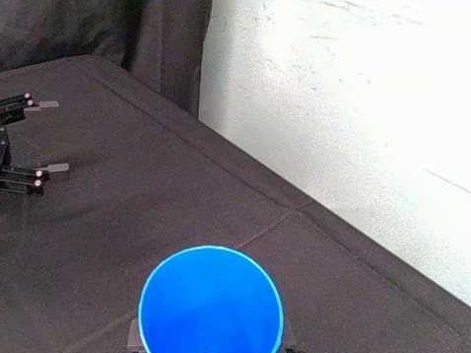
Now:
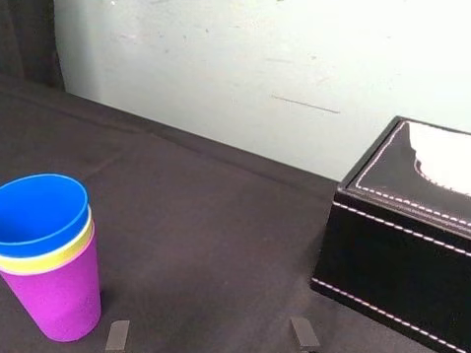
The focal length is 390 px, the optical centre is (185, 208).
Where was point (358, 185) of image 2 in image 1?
out of view
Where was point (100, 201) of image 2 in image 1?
hidden
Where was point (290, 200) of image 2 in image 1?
[454, 350]
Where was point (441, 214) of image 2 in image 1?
out of view
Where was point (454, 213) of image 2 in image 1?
out of view
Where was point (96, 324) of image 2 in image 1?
out of view
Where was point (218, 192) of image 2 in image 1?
[370, 314]
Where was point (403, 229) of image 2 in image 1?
out of view
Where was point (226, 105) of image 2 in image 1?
[366, 161]
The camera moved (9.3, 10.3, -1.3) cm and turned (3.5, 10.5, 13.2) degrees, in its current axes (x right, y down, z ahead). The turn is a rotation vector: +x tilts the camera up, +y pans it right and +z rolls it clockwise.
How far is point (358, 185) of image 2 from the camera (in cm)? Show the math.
In image 1: out of view, so can't triangulate
Estimated depth: about 24.0 cm
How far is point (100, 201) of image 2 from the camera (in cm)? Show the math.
In image 1: hidden, so can't triangulate
Estimated depth: about 39.2 cm
